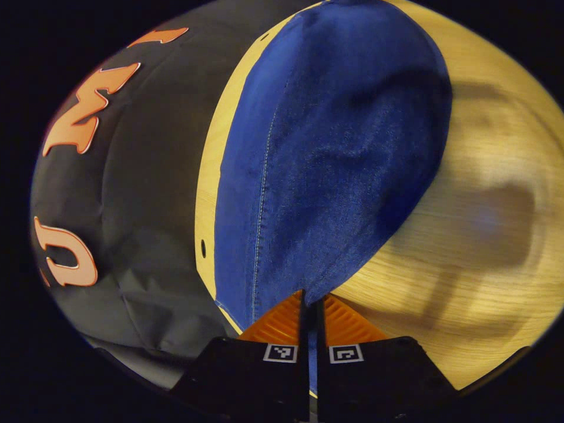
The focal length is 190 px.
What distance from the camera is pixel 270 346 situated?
6.4 centimetres

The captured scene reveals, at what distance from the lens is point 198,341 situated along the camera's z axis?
1.679 feet

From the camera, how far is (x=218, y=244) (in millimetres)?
343

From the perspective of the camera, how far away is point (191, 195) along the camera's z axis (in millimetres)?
564

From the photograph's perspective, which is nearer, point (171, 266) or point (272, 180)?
point (272, 180)

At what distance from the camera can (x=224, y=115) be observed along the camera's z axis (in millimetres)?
420

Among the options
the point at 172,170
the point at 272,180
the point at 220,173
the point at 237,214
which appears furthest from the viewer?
the point at 172,170

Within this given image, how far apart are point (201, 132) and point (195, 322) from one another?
29.60 inches

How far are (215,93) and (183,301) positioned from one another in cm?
82.4

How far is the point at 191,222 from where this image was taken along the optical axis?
58.3 cm

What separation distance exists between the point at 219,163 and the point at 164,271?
455 millimetres

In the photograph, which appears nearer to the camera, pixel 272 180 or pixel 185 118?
pixel 272 180

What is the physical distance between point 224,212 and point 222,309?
0.920ft

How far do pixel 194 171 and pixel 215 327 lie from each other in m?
0.645

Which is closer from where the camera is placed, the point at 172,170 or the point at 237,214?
the point at 237,214

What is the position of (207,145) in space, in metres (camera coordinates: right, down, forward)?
(-0.230, -0.221, 0.506)

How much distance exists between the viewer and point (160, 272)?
0.512 m

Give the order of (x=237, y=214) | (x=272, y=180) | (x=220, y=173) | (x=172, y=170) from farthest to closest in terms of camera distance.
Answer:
(x=172, y=170) → (x=220, y=173) → (x=237, y=214) → (x=272, y=180)

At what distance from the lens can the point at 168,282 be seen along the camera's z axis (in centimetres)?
52.4

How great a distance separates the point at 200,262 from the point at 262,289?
41.6 centimetres

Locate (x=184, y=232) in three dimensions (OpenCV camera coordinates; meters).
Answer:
(-0.330, 0.076, 0.571)

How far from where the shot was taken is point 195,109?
0.483 metres

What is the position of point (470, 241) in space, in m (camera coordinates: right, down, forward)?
(0.099, 0.018, 0.060)
